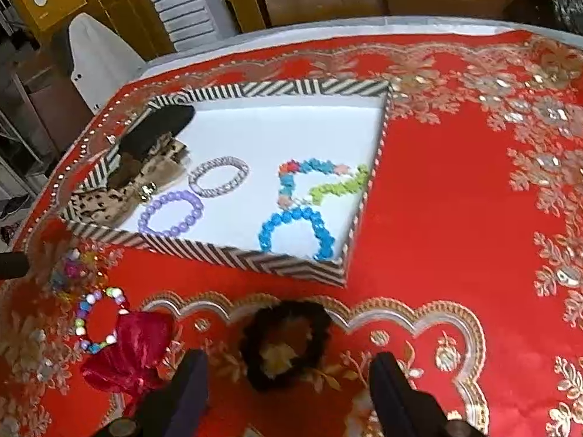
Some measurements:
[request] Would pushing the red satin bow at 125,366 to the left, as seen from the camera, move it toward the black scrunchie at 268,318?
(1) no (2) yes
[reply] 1
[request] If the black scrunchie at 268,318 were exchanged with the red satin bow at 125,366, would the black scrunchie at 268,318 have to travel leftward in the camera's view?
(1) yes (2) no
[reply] 1
